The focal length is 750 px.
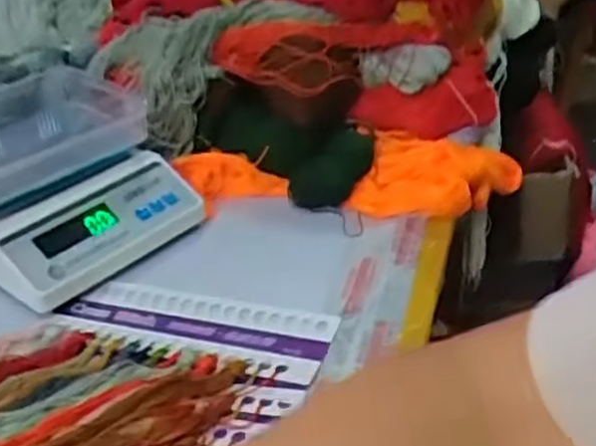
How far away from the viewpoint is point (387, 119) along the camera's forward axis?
76.1 cm

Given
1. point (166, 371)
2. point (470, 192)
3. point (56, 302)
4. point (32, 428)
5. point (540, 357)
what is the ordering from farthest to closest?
point (470, 192)
point (56, 302)
point (166, 371)
point (32, 428)
point (540, 357)

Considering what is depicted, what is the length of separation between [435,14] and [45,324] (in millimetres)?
485

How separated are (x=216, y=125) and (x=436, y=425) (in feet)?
1.860

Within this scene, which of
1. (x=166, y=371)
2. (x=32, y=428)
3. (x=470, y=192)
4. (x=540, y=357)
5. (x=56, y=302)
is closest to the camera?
(x=540, y=357)

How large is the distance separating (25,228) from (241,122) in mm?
258

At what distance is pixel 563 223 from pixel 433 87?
54.7 centimetres

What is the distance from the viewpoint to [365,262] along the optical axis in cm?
67.0

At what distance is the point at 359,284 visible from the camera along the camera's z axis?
0.644 m

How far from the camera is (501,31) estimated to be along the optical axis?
36.09 inches

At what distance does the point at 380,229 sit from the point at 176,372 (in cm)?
25.5

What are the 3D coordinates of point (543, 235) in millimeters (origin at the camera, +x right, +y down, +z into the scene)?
(390, 20, 1192)

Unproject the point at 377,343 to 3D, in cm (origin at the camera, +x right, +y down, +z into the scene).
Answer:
(6.1, 9.4, 57.9)

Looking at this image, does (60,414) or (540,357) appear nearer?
(540,357)

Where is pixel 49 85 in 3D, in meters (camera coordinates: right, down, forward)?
(-0.263, -0.146, 0.804)

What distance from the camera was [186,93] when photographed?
77.9cm

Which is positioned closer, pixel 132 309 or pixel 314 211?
pixel 132 309

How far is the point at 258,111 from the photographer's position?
784mm

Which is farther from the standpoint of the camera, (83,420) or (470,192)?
(470,192)

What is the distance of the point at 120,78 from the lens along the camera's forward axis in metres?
0.833

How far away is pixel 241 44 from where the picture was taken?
2.588ft

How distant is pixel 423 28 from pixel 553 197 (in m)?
0.515

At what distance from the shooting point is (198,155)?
0.774 meters
